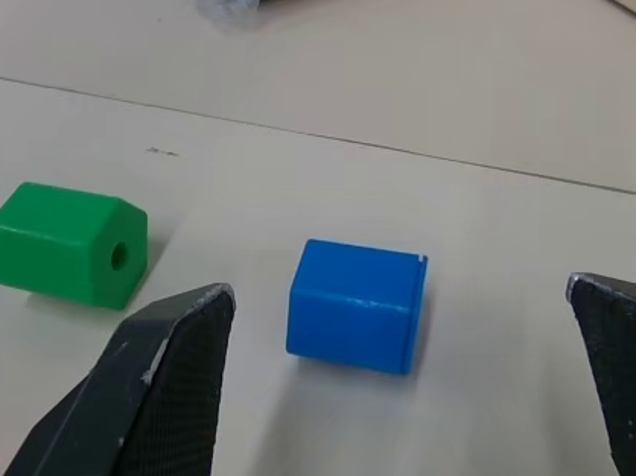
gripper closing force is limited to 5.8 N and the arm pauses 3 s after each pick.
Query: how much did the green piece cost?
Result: can't tell from the photo
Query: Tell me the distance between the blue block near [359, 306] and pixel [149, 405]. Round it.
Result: 0.07 metres.
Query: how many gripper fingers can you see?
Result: two
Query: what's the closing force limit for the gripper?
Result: the closing force is limited to 5.8 N.
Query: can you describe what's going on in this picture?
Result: a blue block sits on a pale surface between two black gripper fingers. a green block with a round hole in one end is off to the left. a thin dark line runs across the surface behind them.
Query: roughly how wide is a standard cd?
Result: about 12 cm
